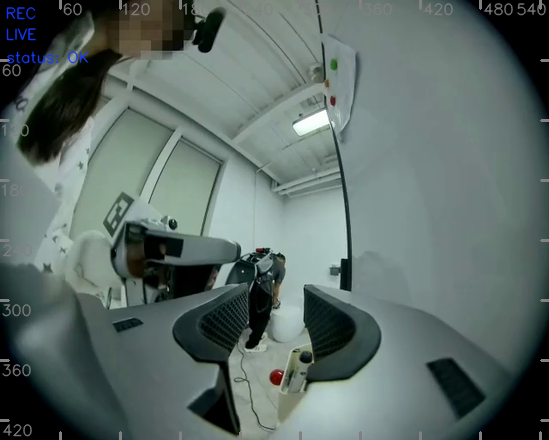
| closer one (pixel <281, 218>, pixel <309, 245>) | Pixel <309, 245> |
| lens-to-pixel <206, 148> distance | 174 cm |
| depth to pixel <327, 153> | 194 cm |
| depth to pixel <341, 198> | 222 cm |
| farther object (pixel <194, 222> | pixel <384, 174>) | Pixel <194, 222> |
